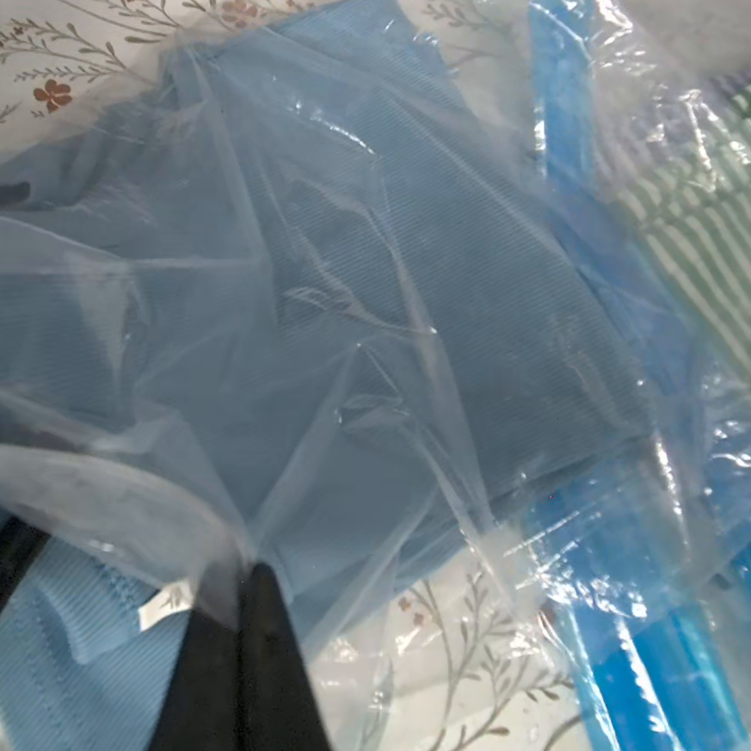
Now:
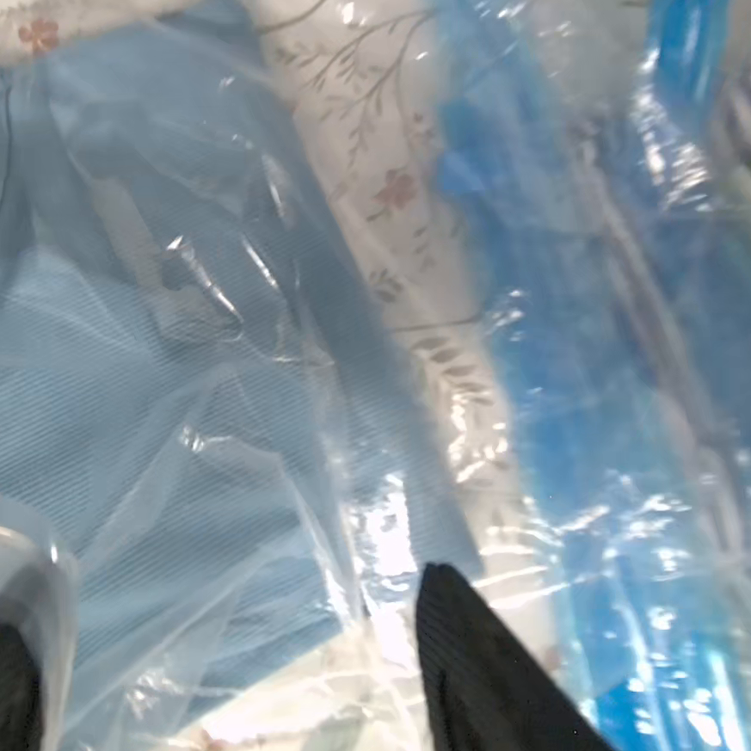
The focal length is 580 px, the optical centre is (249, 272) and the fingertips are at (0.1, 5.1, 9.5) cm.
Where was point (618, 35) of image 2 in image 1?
[523, 100]
